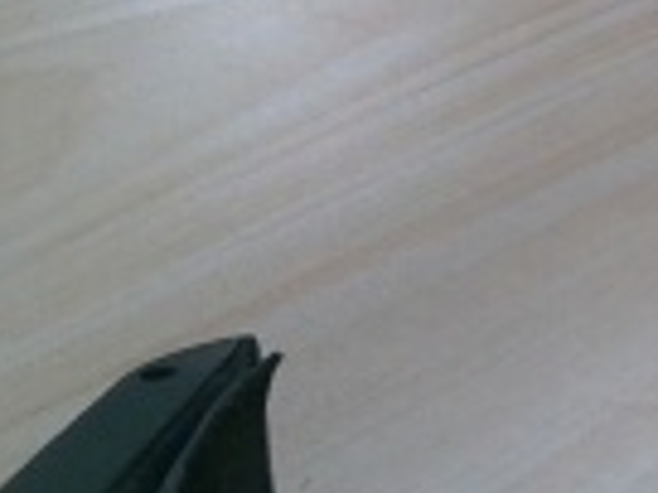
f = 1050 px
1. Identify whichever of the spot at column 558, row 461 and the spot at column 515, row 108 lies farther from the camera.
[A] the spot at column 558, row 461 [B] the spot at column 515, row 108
B
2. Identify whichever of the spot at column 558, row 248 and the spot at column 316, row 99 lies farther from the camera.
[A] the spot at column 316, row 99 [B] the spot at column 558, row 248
A
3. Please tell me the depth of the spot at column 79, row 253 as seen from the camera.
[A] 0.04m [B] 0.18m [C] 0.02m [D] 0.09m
B
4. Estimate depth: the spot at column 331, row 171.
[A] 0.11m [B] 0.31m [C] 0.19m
C
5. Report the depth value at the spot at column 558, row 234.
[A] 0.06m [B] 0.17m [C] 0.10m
B
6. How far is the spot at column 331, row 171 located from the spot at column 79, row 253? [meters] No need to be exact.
0.04m
